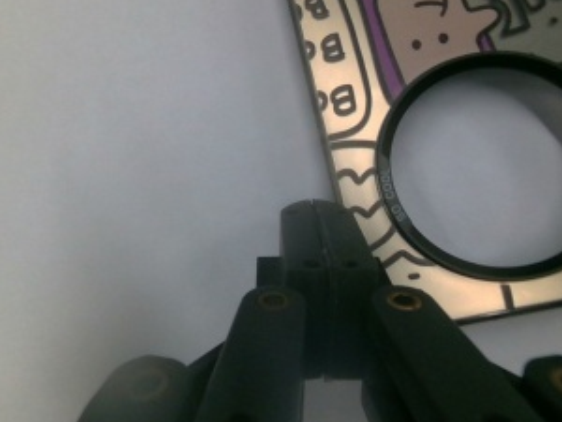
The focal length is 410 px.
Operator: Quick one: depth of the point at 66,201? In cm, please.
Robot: 12.9 cm
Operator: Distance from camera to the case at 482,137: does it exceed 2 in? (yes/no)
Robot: yes
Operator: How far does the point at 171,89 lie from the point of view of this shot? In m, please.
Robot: 0.129 m
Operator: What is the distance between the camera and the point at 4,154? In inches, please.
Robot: 5.3 in
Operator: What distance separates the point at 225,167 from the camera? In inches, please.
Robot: 4.8 in
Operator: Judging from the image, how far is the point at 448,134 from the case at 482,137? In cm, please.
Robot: 1.3 cm
